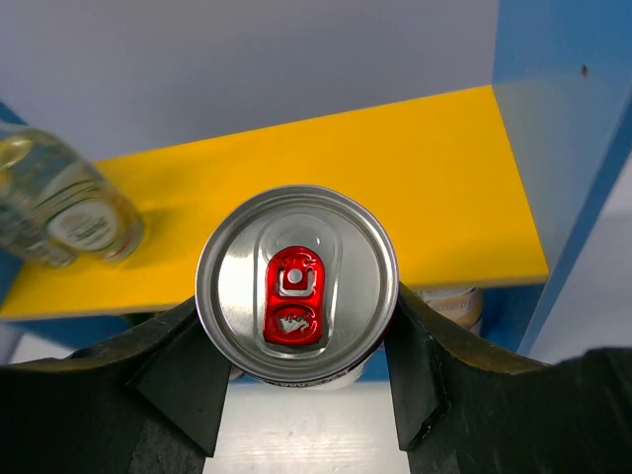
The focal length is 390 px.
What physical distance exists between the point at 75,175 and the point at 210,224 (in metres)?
0.115

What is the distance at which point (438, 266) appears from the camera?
11.01 inches

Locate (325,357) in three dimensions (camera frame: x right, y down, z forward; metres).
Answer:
(0.000, 0.032, 0.100)

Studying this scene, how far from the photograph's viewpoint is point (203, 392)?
0.104 meters

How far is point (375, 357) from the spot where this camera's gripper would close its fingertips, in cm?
40.2

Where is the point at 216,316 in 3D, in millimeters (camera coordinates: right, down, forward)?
(-29, 22, 103)

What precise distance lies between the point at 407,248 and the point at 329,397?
30.6 cm

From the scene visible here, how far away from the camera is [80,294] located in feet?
1.193

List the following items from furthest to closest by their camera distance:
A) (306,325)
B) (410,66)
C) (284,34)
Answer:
(410,66), (284,34), (306,325)

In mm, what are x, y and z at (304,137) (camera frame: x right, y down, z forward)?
(-20, -97, 389)

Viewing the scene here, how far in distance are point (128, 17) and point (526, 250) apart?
0.487 metres

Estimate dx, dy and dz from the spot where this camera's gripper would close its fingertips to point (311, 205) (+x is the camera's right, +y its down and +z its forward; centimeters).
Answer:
(0.2, -2.7, -3.5)

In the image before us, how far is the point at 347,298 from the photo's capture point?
105 millimetres

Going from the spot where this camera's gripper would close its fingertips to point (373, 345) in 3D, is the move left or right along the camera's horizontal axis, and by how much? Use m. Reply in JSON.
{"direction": "right", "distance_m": 0.018}

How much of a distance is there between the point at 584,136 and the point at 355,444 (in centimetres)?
43.0

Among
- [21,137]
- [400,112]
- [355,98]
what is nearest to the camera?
[21,137]

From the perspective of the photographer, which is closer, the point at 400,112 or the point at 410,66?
the point at 400,112

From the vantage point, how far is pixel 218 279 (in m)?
0.108

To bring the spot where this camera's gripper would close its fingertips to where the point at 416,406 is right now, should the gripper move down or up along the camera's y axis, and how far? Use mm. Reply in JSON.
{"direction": "down", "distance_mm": 21}

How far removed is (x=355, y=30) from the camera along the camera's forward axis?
461mm

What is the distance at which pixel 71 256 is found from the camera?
378 millimetres

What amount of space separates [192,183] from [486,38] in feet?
1.270

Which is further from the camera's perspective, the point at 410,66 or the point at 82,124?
the point at 82,124

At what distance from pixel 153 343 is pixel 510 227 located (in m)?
0.264

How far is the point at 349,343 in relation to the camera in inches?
3.98

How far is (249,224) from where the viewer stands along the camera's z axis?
4.43 inches

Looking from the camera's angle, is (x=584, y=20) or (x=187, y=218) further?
(x=187, y=218)
